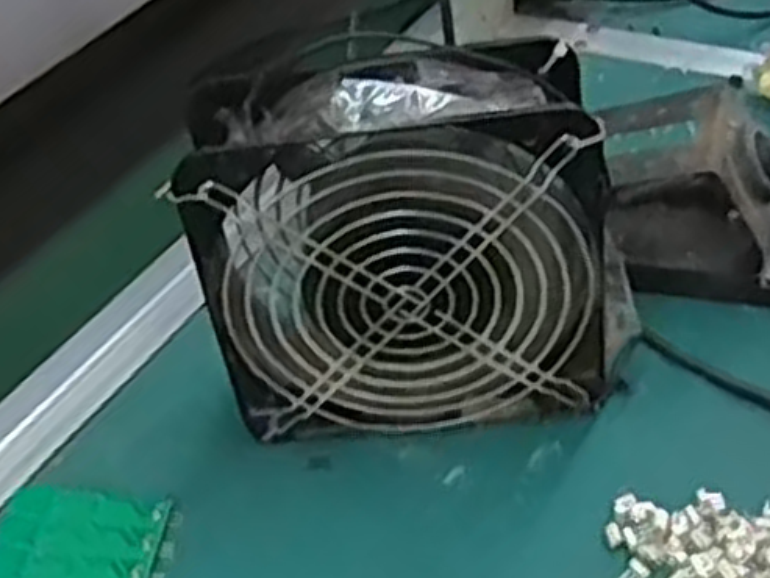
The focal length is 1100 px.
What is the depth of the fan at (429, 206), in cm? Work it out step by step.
Edges: (161, 191), (610, 191)
True size ≈ 17.5 cm
Apparent size = 610 − 161 = 449 px
Depth = focal length × true size / apparent size = 1100 × 17.5 / 449 = 42.9 cm
